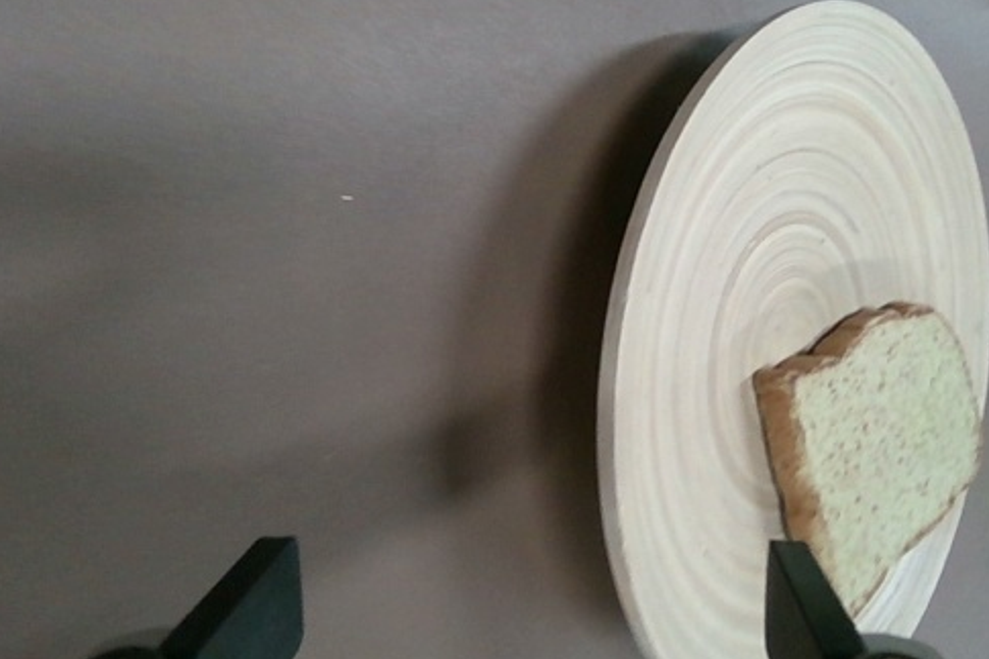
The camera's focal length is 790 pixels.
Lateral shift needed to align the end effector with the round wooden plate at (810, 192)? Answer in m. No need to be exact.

right 0.11 meters

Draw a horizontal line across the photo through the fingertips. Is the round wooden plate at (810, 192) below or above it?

above

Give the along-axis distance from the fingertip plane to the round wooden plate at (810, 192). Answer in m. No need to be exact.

about 0.20 meters

